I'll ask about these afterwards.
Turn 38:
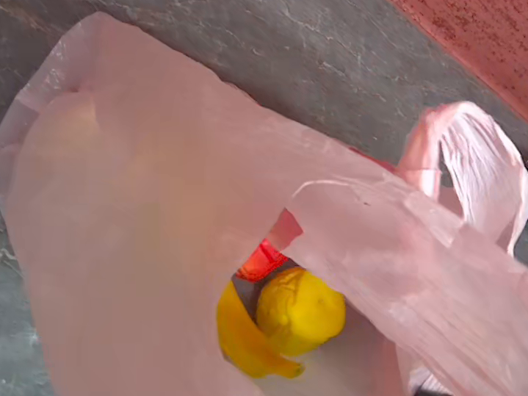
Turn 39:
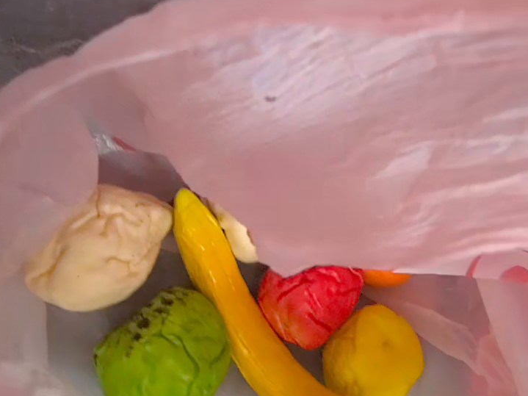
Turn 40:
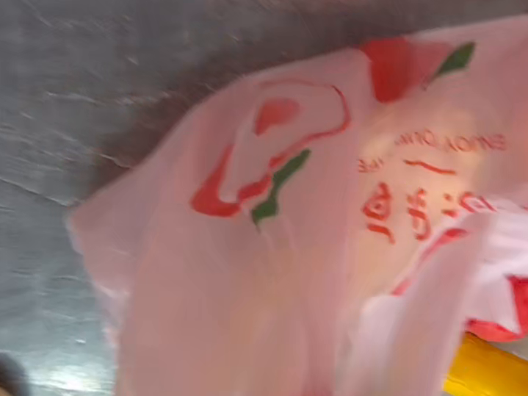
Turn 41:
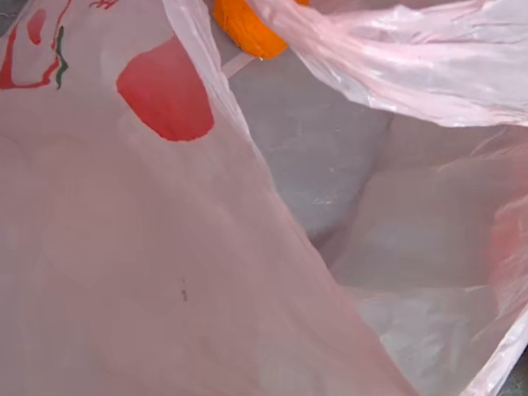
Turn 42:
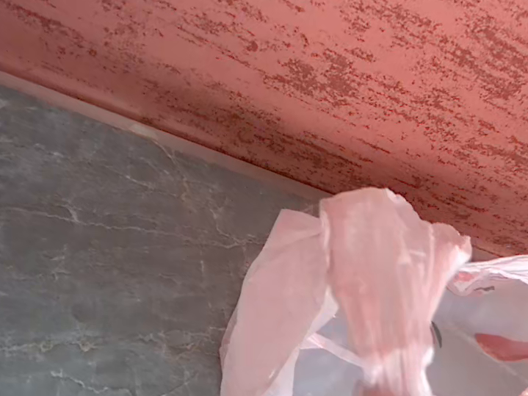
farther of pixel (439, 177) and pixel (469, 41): pixel (439, 177)
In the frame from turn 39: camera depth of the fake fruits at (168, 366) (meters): 0.30
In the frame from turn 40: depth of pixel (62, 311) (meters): 0.24
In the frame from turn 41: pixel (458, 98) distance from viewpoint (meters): 0.13
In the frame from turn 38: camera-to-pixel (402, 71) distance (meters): 0.64
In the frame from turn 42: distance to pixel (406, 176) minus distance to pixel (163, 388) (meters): 0.14
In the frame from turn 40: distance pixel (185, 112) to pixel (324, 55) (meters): 0.07
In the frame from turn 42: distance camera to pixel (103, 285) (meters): 0.38
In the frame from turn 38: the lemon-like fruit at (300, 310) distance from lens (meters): 0.38
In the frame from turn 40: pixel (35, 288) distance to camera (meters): 0.24
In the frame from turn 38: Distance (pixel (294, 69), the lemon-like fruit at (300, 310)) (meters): 0.25
